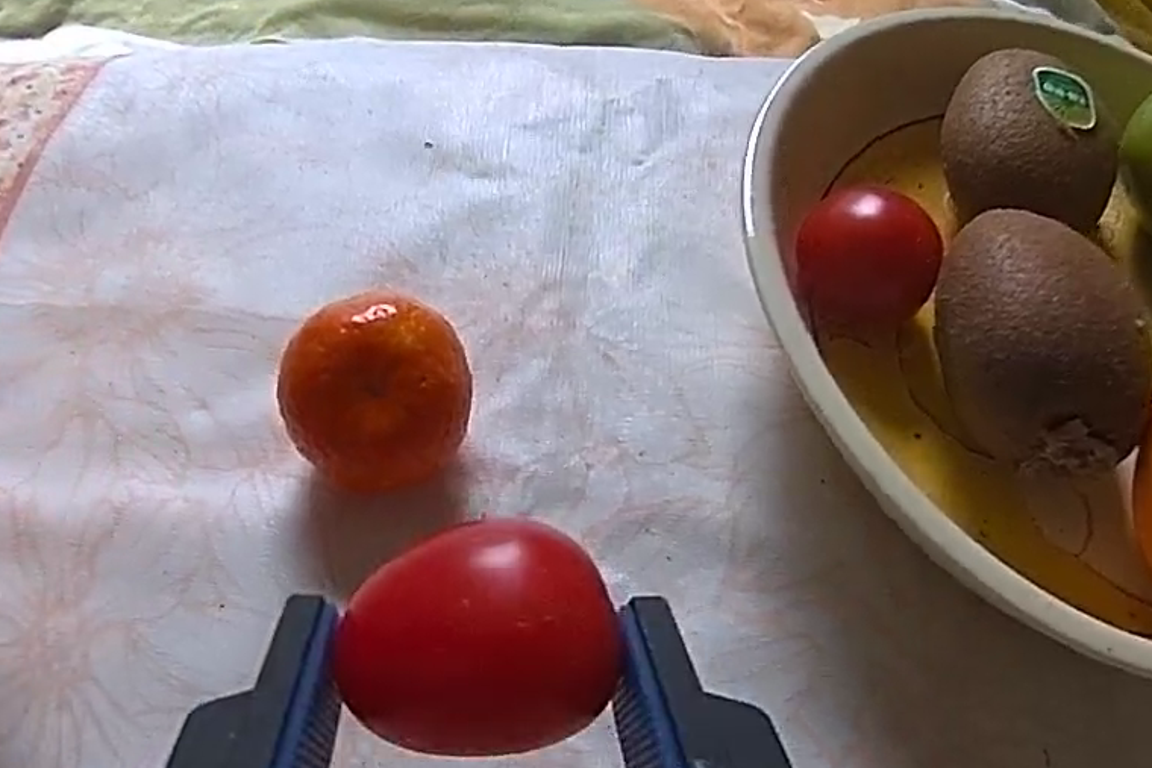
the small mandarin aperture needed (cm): 3.8
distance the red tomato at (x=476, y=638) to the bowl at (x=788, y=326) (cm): 9.5
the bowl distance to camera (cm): 16.6
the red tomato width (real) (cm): 3.4
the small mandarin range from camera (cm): 17.3
